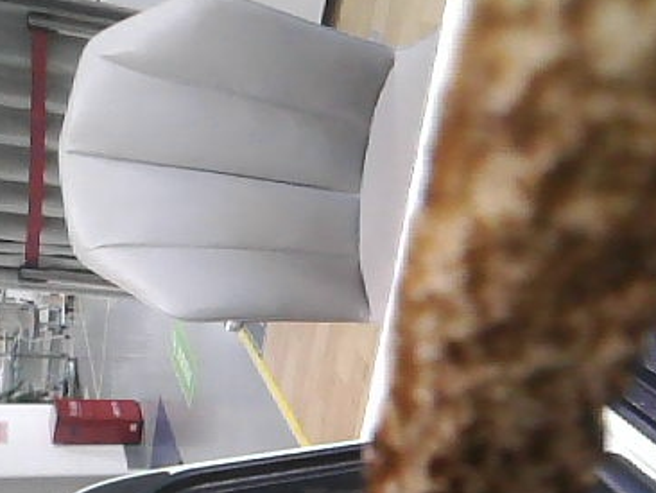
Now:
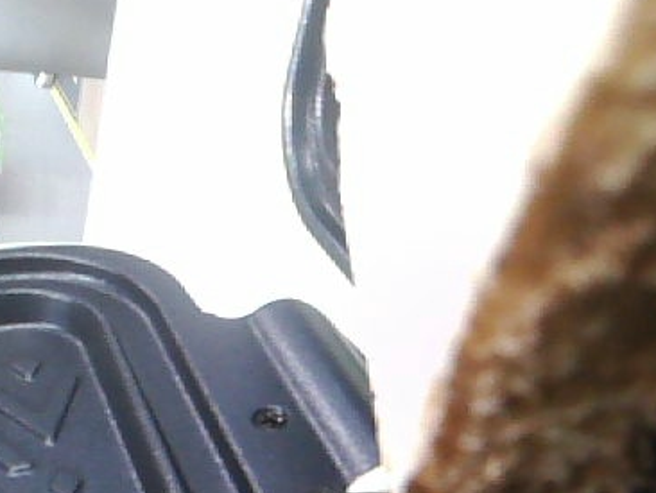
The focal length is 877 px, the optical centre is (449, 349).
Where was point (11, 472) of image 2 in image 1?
out of view
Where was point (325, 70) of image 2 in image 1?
hidden
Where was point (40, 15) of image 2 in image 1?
[271, 278]
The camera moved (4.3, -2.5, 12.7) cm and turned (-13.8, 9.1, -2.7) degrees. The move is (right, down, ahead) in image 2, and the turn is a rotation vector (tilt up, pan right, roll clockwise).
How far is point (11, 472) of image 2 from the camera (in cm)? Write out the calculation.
Match in image 1: out of view, so can't triangulate
Estimated depth: about 14.1 cm
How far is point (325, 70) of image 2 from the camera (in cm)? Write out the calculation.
Match in image 1: hidden, so can't triangulate
Estimated depth: about 17.7 cm
